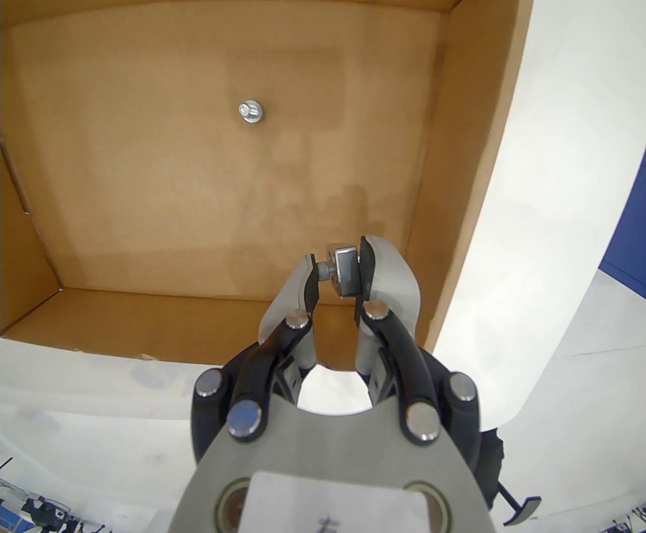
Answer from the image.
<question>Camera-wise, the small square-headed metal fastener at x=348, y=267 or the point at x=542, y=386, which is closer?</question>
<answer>the small square-headed metal fastener at x=348, y=267</answer>
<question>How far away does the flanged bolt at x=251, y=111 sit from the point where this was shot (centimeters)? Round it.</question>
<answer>14 centimeters</answer>
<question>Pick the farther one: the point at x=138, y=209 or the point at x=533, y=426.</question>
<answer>the point at x=533, y=426</answer>
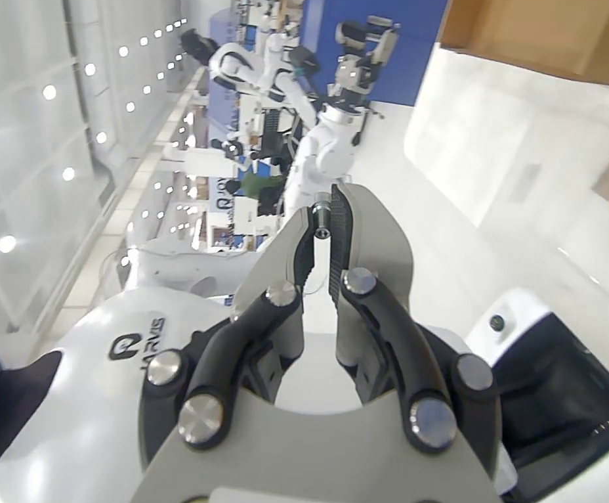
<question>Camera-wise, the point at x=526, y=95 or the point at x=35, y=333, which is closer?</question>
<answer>the point at x=526, y=95</answer>
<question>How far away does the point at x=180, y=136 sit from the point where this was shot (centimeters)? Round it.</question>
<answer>621 centimeters</answer>
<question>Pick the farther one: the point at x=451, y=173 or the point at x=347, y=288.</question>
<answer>the point at x=451, y=173</answer>
